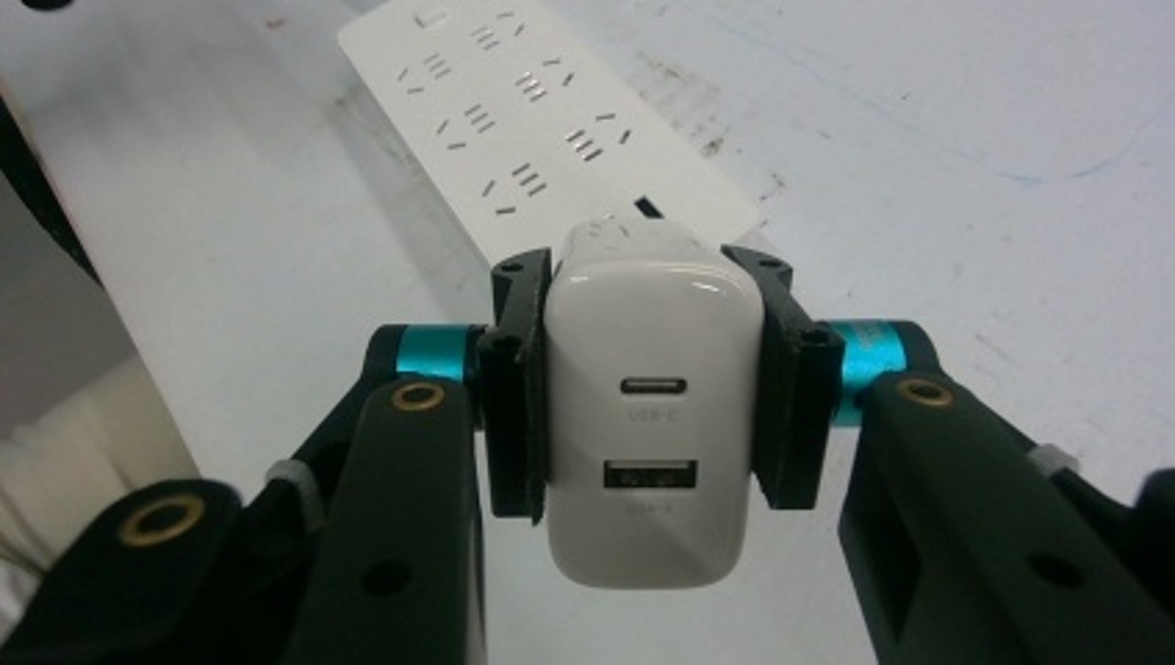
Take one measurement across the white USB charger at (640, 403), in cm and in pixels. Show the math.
Real size ≈ 3.3 cm
Endpoints: (550, 403), (752, 403)
Size in the image = 752 - 550 = 202 px
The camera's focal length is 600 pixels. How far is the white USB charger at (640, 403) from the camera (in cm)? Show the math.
Distance = focal length · real size / size in the image = 600 · 3.3 / 202 = 9.8 cm
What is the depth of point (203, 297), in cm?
26.7
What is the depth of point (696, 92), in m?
0.271
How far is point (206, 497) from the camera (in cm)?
6.0
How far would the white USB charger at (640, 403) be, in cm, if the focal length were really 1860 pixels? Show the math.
Distance = focal length · real size / size in the image = 1860 · 3.3 / 202 = 30.4 cm
